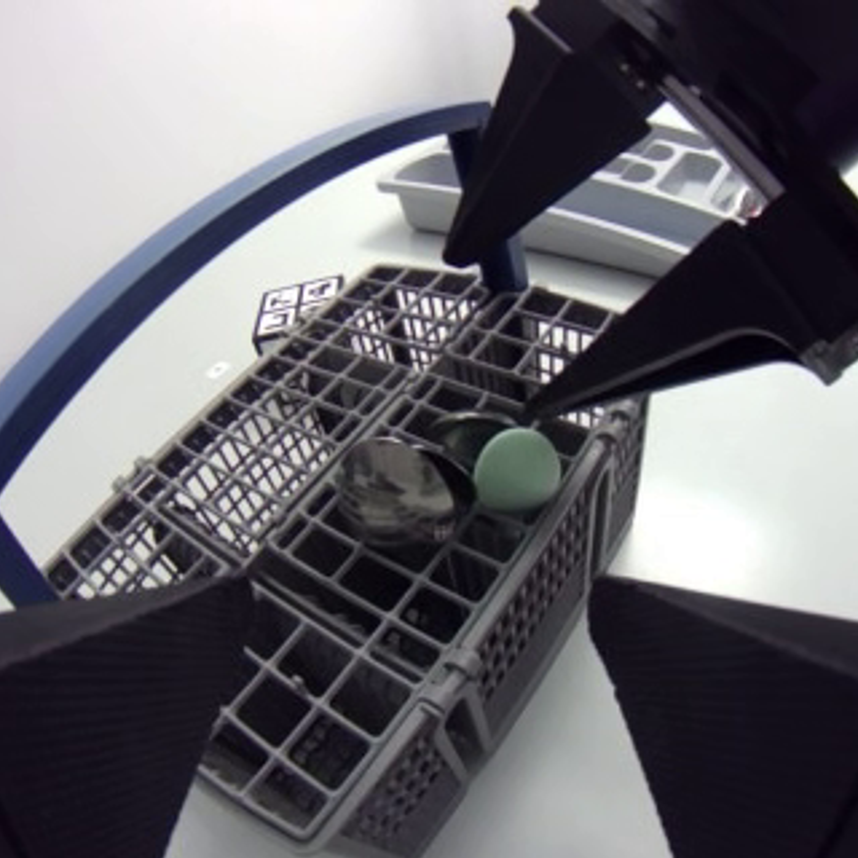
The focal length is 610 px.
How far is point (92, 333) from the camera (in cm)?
10.7
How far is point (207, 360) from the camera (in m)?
0.482
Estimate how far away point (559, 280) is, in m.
0.470
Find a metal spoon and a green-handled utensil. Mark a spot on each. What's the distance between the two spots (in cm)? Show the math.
Metal spoon: pixel (400, 489), depth ~ 16.0 cm
Green-handled utensil: pixel (516, 470), depth ~ 16.2 cm
Gap across the image ~ 3.1 cm
Depth gap = 16.2 - 16.0 = 0.2 cm
Straight-line distance = sqrt(gap across the image**2 + depth gap**2) = sqrt(3.1**2 + 0.2**2) = 3.1 cm
